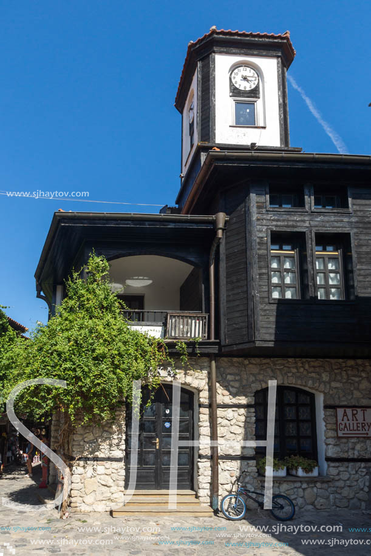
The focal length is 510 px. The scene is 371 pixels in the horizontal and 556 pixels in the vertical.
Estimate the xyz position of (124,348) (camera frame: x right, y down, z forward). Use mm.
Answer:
(-1253, 1452, 10414)

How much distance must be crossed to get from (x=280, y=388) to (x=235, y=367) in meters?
1.35

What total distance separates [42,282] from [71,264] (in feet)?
7.96

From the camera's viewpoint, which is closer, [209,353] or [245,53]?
[209,353]

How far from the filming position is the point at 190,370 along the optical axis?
11.5 metres

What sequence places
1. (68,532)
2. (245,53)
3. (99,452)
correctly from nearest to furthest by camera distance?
(68,532)
(99,452)
(245,53)

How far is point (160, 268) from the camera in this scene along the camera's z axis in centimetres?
1539

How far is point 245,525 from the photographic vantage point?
9.80 meters

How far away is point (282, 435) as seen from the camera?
11758 mm

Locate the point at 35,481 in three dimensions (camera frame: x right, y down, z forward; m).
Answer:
(-4.43, 6.01, 15.06)

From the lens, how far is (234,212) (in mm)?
11906

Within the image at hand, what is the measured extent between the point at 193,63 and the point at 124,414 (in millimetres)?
12490

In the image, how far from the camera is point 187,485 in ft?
37.8

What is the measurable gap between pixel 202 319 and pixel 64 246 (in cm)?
419

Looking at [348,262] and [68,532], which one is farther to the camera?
[348,262]

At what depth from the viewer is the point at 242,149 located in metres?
15.4

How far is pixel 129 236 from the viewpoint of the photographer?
12438 mm

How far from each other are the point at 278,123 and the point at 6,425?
14804mm

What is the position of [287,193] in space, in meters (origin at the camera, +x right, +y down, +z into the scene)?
(2.41, -2.01, 12.05)

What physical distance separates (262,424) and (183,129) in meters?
12.5

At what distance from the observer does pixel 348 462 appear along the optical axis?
37.1ft

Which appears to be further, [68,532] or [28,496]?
[28,496]

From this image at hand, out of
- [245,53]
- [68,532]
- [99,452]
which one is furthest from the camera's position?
[245,53]
